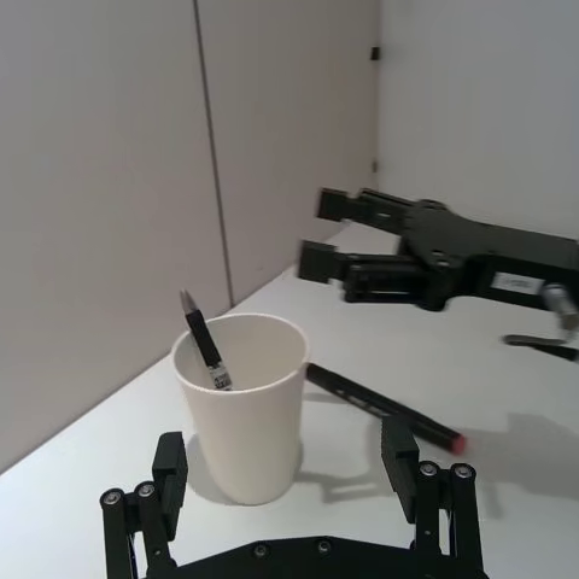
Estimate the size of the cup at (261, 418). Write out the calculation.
True span ≈ 13.2 cm
Endpoints: (227, 315), (286, 490)
Apparent span = √((286 - 227)² + (490 - 315)²) = 185 px
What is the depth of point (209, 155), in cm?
49.5
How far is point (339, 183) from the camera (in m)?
0.745
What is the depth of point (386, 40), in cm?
73.5
